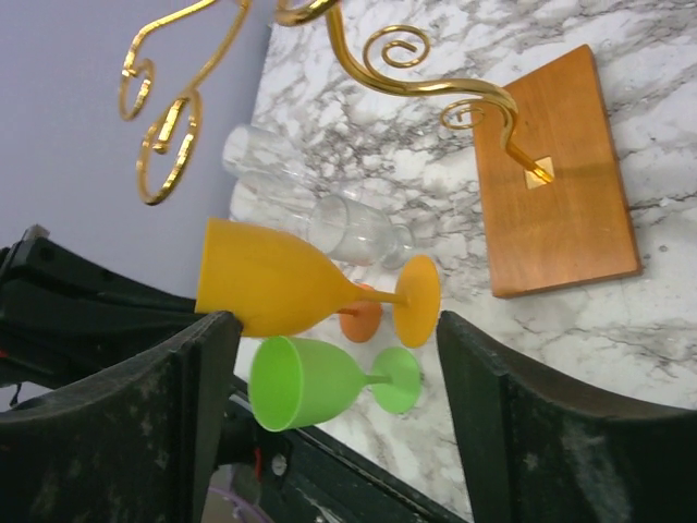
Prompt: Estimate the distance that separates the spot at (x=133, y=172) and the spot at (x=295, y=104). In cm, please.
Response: 32.5 centimetres

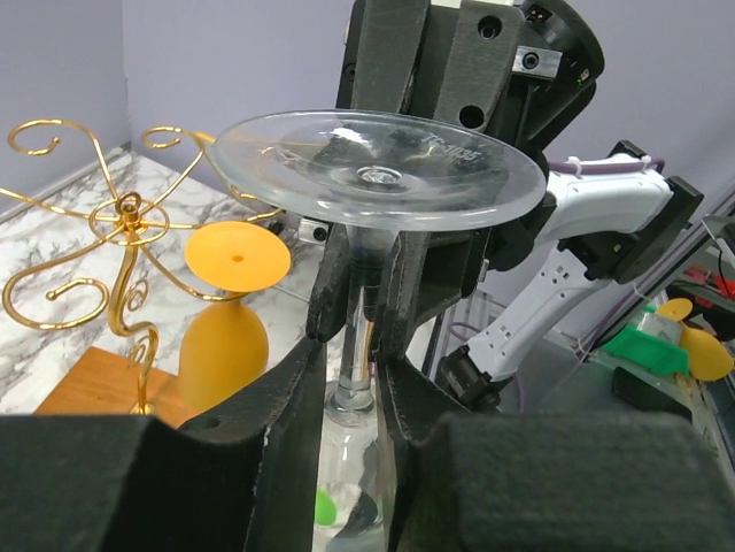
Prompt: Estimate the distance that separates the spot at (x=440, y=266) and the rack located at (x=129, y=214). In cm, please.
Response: 28.7 centimetres

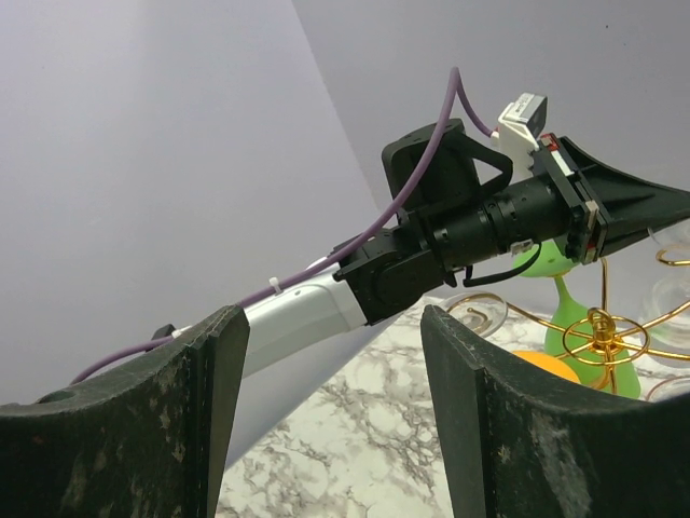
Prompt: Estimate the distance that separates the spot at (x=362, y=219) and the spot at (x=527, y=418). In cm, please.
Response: 97.8 centimetres

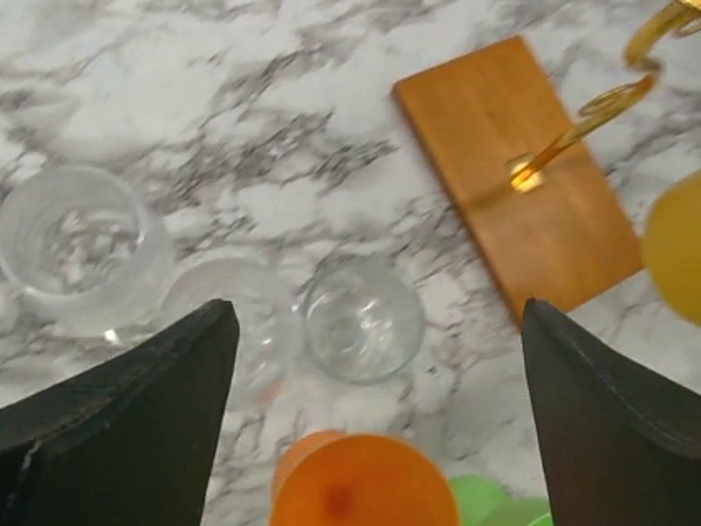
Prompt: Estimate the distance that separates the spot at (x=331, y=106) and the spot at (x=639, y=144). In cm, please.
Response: 26.2 centimetres

